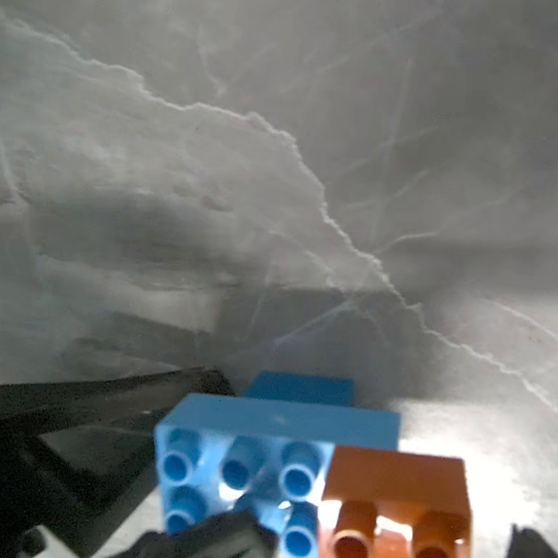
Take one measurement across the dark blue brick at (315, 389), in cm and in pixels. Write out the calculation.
Actual size ≈ 3.3 cm
Opposite edges: (251, 383), (354, 393)
Size in pixels = √((354 - 251)² + (393 - 383)²) = 103 px
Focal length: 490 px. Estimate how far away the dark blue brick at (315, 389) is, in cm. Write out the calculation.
Depth = focal length · actual size / size in pixels = 490 · 3.3 / 103 = 15.7 cm
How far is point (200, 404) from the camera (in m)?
0.136
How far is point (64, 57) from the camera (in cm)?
15.4
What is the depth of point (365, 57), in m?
0.138
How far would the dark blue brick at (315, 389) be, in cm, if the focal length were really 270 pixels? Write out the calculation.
Depth = focal length · actual size / size in pixels = 270 · 3.3 / 103 = 8.7 cm
